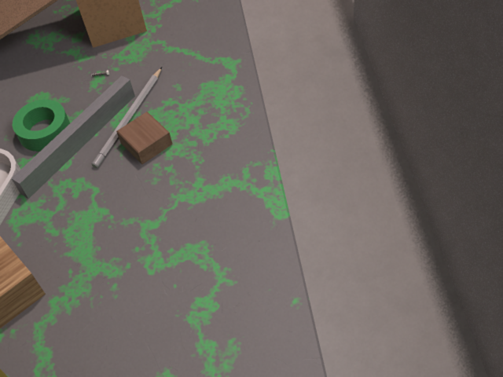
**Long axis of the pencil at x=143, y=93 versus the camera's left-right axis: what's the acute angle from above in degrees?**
67°

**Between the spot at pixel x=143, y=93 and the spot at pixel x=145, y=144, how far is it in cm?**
8cm

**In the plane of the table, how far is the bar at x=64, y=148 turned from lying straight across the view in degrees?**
54°

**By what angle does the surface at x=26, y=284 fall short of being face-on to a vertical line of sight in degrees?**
90°

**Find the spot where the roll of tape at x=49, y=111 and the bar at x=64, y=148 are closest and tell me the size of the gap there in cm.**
1cm

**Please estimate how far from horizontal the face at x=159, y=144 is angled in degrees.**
89°

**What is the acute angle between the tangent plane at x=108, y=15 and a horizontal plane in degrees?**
90°

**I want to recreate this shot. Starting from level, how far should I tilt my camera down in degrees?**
53°

